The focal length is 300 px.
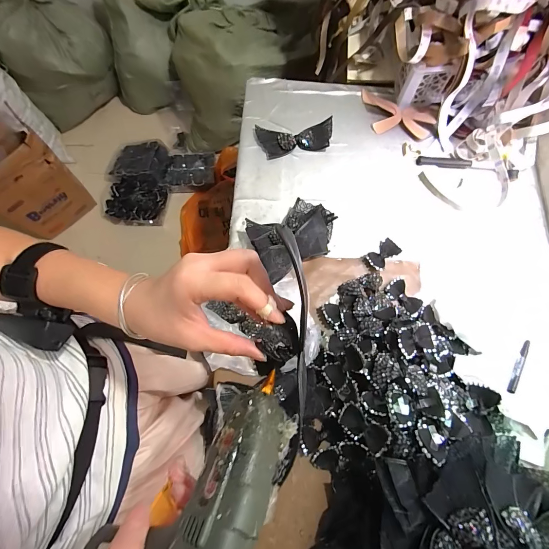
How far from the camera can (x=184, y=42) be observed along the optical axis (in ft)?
4.225

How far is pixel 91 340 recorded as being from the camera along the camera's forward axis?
39.4cm

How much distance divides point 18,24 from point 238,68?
2.949 ft

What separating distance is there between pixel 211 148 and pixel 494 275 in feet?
4.350

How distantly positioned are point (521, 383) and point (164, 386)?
26.89 inches

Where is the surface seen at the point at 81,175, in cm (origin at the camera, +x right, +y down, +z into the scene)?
(-100.6, -51.5, 155.3)

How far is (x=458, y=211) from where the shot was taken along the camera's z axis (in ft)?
2.501

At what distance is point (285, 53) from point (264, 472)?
5.116 feet

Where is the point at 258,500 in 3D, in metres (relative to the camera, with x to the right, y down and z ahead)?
(-0.010, 0.141, 0.187)

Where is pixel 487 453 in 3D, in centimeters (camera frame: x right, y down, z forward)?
(35.0, 29.4, 49.1)

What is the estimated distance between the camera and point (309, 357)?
1.953 feet

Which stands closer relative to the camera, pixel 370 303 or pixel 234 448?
pixel 234 448

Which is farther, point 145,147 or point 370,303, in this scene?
point 145,147

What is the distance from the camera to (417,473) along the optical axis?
1.596 ft

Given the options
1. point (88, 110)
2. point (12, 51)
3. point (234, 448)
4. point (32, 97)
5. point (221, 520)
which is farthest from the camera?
point (88, 110)

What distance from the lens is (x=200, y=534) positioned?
0.176 metres

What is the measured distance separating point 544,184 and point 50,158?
66.14 inches

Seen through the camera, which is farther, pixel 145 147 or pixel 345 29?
pixel 145 147

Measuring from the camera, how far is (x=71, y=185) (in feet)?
4.311

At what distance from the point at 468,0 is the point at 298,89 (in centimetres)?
40.8

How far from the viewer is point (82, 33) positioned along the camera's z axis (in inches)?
53.81

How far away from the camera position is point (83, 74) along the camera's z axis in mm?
1384

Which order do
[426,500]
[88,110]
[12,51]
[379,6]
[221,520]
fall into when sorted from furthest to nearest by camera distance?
[88,110] > [12,51] > [379,6] > [426,500] > [221,520]
